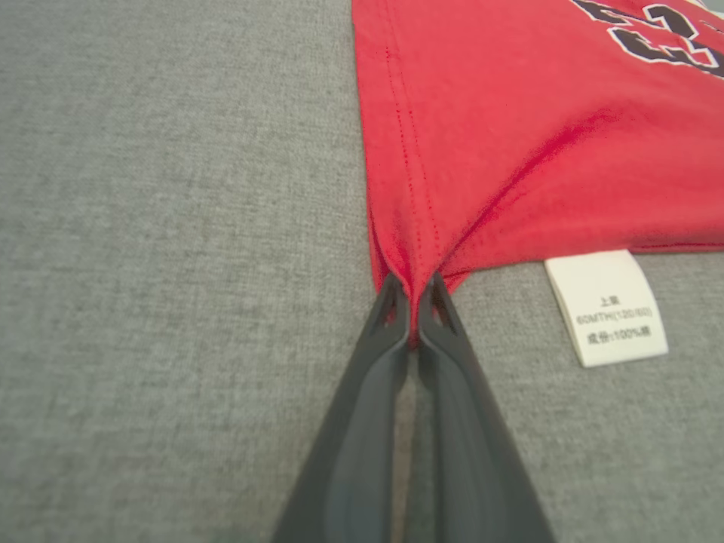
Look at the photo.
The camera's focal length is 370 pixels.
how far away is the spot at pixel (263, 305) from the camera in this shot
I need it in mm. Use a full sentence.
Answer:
From the lens, the spot at pixel (263, 305) is about 88 millimeters away.
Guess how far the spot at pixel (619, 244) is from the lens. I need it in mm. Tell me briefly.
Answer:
The spot at pixel (619, 244) sits 107 millimeters from the camera.
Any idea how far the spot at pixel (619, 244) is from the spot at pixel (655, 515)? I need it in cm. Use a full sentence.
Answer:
The Euclidean distance from the spot at pixel (619, 244) to the spot at pixel (655, 515) measures 7.4 centimeters.
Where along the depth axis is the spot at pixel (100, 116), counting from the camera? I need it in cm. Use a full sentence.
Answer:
The spot at pixel (100, 116) has a depth from the camera of 11.3 centimeters.
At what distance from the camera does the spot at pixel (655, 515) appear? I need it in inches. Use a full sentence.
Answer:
Along the camera's viewing axis, the spot at pixel (655, 515) is 2.8 inches out.
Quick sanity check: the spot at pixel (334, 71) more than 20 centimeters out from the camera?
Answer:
No
